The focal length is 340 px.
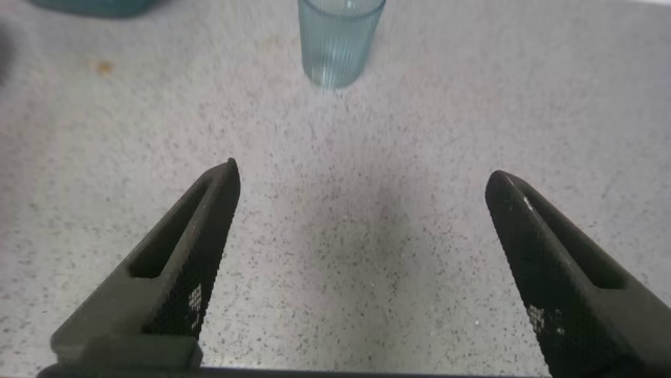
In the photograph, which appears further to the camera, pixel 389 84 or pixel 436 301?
pixel 389 84

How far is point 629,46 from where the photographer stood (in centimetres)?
46.8

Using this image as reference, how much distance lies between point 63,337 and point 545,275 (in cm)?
10.9

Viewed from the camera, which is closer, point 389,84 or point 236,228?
point 236,228

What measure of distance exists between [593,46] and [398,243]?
1.326 feet

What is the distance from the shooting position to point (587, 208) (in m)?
0.374

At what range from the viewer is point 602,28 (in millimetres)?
475

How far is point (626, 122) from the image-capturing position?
1.380 feet

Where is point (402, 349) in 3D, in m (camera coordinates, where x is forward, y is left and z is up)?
(0.305, -0.062, -0.140)

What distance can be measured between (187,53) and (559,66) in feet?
1.543

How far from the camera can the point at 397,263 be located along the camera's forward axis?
0.332m

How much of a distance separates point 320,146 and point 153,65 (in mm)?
214

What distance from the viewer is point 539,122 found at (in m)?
0.408

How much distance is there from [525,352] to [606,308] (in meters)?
0.297

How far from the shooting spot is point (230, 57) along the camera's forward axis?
398 millimetres

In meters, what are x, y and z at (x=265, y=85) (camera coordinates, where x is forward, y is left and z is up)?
(0.389, 0.077, 0.123)

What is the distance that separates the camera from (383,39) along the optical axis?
0.431 m

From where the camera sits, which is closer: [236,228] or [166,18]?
[236,228]

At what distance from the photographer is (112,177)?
334 millimetres

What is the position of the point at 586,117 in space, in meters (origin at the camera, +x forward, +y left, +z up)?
(0.418, -0.314, 0.094)

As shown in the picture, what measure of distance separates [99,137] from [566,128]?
529 millimetres
